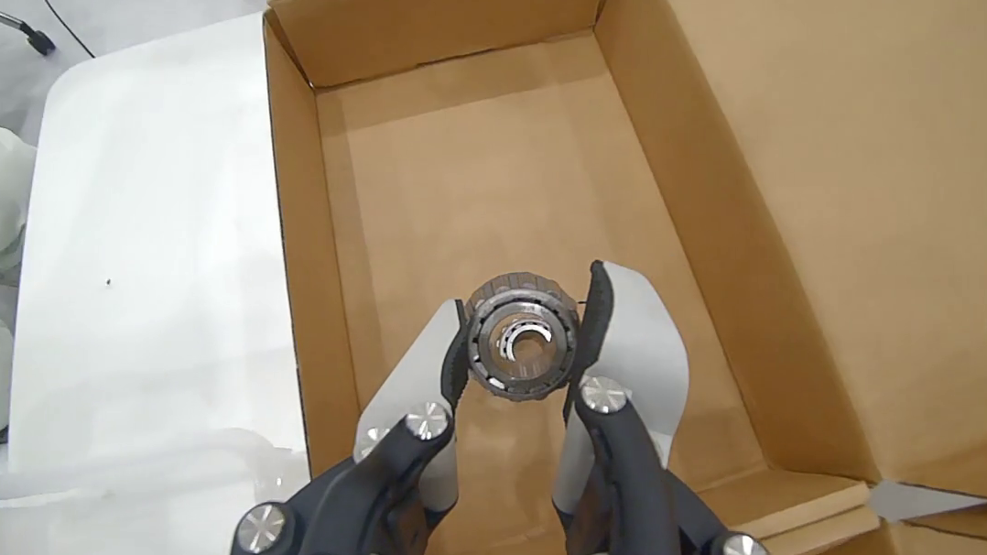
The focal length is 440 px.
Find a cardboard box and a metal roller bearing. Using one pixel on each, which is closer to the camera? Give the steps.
Cardboard box: at (822, 105), depth ≈ 19.0 cm
Metal roller bearing: at (521, 320), depth ≈ 12.9 cm
Depths: 12.9 < 19.0
Closer to the camera: metal roller bearing
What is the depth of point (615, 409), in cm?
8.6
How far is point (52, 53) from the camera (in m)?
1.071
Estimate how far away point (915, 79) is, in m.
0.182
